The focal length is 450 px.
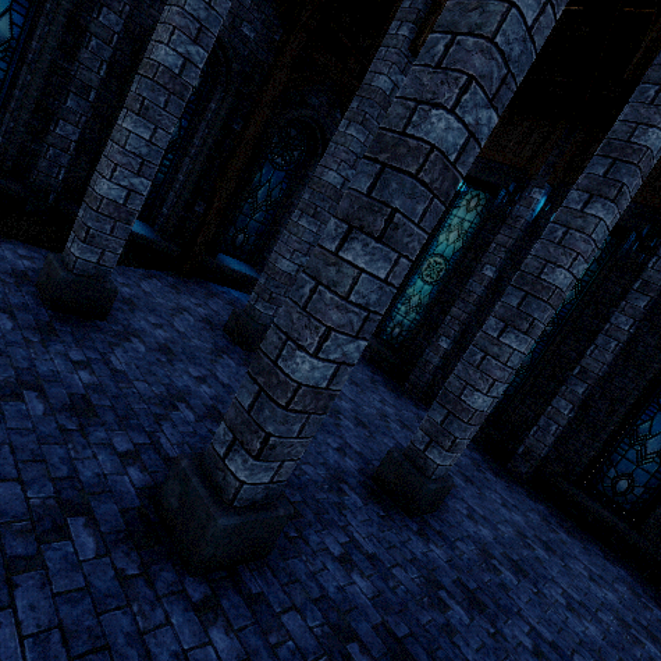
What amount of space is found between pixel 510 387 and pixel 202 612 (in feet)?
28.6

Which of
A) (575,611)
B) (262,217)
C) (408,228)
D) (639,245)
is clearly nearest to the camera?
(408,228)

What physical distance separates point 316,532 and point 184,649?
5.82ft

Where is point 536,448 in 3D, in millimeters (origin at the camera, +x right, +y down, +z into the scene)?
(4172, 2398, 8970)

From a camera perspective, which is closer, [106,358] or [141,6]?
[106,358]

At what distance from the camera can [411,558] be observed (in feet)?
15.0

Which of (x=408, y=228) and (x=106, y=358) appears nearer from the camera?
(x=408, y=228)

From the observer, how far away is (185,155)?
31.6 ft

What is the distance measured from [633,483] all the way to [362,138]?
7.97 meters

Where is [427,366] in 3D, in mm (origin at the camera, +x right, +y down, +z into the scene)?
(2376, 887, 10816)

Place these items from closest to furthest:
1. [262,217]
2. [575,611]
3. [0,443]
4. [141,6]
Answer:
[0,443] < [575,611] < [141,6] < [262,217]

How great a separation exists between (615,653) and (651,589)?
337 cm

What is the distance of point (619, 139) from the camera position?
4774 millimetres

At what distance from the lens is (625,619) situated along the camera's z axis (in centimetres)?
582

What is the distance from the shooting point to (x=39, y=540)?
269 cm

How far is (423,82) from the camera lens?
2.66 m

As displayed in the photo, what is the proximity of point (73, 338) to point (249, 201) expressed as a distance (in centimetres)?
707

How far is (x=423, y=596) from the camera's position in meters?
4.10

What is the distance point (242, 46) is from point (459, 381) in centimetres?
804

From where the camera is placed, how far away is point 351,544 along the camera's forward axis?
14.0 feet

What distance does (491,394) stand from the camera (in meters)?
5.19

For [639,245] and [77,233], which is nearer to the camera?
[77,233]

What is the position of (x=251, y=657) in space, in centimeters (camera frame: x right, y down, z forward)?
(-48, 201, 269)
